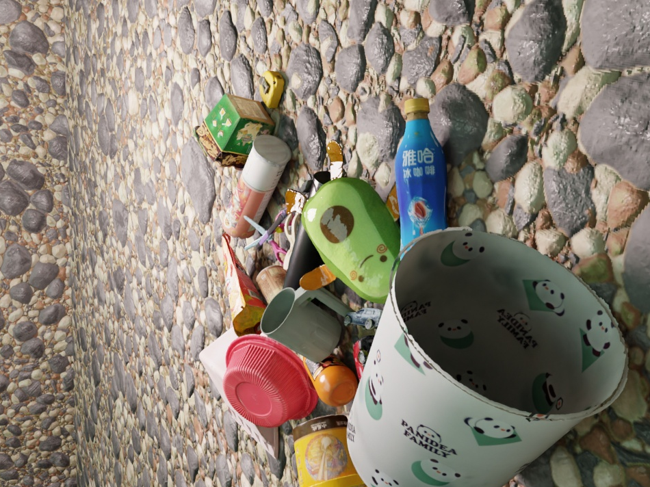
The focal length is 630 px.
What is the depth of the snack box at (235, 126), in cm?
116.9
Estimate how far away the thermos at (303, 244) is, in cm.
100.2
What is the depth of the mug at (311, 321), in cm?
98.6
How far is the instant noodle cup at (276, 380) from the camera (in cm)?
111.7
